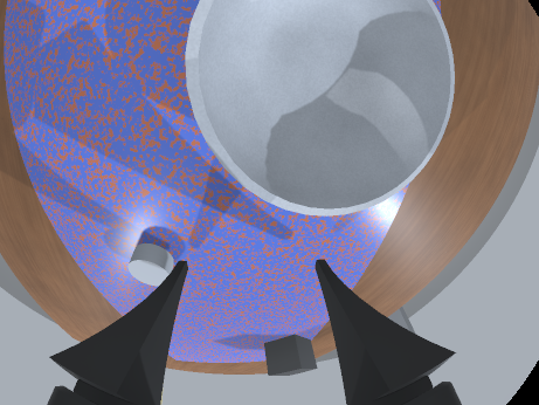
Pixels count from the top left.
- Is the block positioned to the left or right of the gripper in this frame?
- right
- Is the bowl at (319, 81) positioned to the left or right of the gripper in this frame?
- right
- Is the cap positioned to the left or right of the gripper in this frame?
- left
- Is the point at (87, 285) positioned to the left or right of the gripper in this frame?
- left
